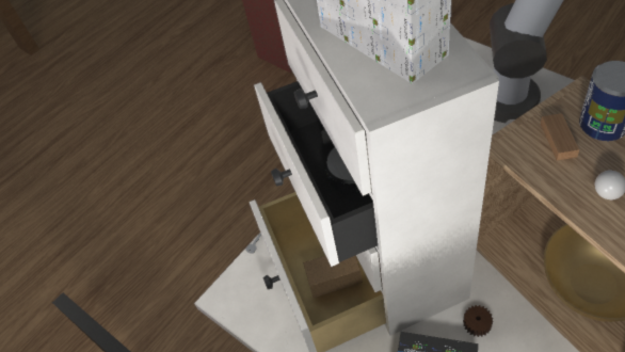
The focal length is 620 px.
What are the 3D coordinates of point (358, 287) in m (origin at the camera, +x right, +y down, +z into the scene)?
(0.089, 0.212, 1.179)

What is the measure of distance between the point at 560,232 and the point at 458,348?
0.298 meters

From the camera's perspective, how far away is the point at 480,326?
1090 millimetres

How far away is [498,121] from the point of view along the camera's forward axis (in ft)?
4.544

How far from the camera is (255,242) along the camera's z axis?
128.6 centimetres

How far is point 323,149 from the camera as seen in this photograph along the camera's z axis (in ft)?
3.384

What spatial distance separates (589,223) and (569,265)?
30.5 cm

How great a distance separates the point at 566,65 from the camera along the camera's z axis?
2699mm

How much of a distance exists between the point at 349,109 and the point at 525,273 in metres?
0.615

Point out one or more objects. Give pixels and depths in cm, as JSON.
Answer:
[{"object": "can", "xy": [611, 100], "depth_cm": 87.0}, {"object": "bowl", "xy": [591, 280], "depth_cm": 111.7}, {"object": "block", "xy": [559, 137], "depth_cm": 93.7}, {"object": "gear", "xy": [478, 321], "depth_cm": 109.7}]

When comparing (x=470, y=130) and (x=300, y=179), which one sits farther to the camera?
(x=300, y=179)

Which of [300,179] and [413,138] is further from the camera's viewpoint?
[300,179]

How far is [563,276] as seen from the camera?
1125 millimetres

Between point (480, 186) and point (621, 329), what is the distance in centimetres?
44.5

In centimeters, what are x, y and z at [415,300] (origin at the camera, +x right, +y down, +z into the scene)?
(17.7, 21.3, 105.8)

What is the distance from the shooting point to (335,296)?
1175 millimetres

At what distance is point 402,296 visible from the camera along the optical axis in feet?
3.362
